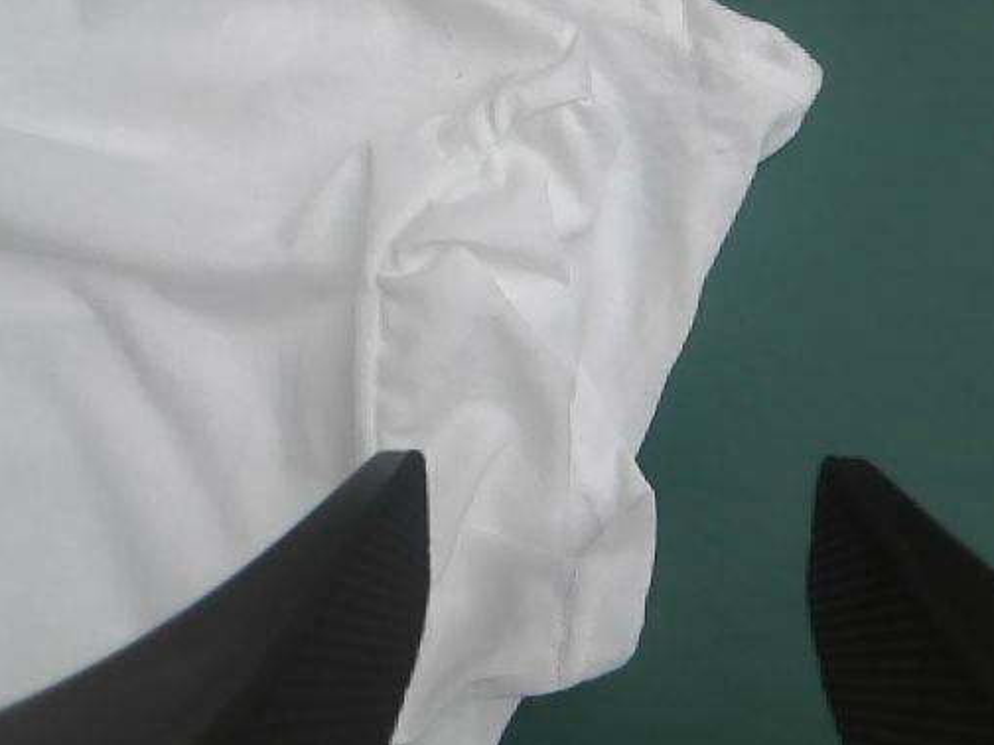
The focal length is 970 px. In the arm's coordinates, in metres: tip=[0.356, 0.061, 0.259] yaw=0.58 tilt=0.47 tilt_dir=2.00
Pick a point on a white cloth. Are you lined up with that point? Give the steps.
White cloth: at (369, 164)
Where the gripper would land: (572, 435)
Error right in the picture ≈ -0.059 m
Error up in the picture ≈ 0.076 m
Picture right, in the arm's axes = (cos(yaw), sin(yaw)) = (cos(0.58), sin(0.58)) = (0.836, 0.548)
Picture up, in the arm's axes = (-sin(yaw), cos(yaw)) = (-0.548, 0.836)
Move = error right × picture right + error up × picture up = -0.059 × (0.836, 0.548) + 0.076 × (-0.548, 0.836) = (-0.091, 0.031) m
New position = tip + move = (0.356, 0.061) + (-0.091, 0.031) = (0.265, 0.092) m
Distance to move = √((-0.091)² + 0.031²) = 0.096 m
Lined up (within 0.02 m)? 0.096 ≥ 0.02, so no
